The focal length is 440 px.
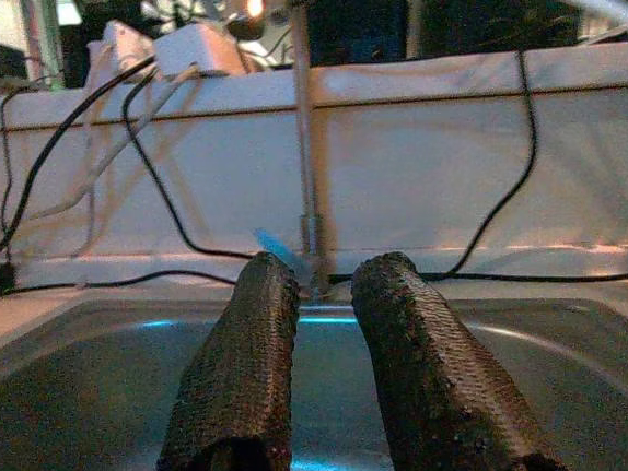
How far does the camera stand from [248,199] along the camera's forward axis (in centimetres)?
48.2

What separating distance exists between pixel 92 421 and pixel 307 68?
1.260 feet

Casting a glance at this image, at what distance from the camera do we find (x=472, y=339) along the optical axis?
7.1 centimetres

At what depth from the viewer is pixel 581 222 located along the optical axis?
44.8cm

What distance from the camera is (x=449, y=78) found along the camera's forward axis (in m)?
0.415

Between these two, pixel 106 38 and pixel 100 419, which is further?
pixel 106 38

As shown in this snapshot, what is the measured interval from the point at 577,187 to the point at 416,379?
44.9 cm

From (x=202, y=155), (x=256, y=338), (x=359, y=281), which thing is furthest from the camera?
(x=202, y=155)

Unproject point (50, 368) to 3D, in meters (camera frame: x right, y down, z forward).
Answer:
(-0.234, 0.119, 0.380)

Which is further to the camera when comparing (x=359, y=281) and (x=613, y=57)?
(x=613, y=57)

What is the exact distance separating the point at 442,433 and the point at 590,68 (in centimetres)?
44.5

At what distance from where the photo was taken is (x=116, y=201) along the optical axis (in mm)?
509

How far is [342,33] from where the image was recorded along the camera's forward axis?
0.502 m

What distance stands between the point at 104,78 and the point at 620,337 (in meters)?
0.567

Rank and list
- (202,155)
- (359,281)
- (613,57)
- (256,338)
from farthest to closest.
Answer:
(202,155), (613,57), (359,281), (256,338)

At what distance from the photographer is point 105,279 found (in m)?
0.536

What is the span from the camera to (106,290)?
1.715 ft

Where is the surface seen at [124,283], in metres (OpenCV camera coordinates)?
(-0.232, 0.059, 0.528)

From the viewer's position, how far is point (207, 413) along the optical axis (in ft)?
0.196

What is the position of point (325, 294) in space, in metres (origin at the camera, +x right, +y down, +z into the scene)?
(0.011, 0.060, 0.450)

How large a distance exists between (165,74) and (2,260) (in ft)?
1.082

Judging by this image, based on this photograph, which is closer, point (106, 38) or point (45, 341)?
point (45, 341)
